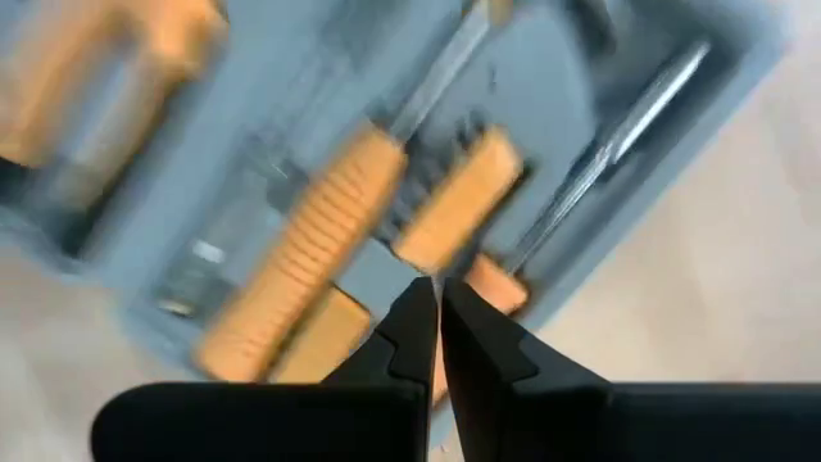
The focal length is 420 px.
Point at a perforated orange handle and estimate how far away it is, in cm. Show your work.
Pixel: (343, 203)
Endpoints: (278, 240), (332, 277)
Size in the image = √((332 - 278)² + (277 - 240)²) = 65 px
Physical size ≈ 2.2 cm
Distance = focal length × physical size / size in the image = 420 × 2.2 / 65 = 14.2 cm
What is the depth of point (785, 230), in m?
0.139
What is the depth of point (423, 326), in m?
0.078
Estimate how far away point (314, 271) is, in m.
0.138
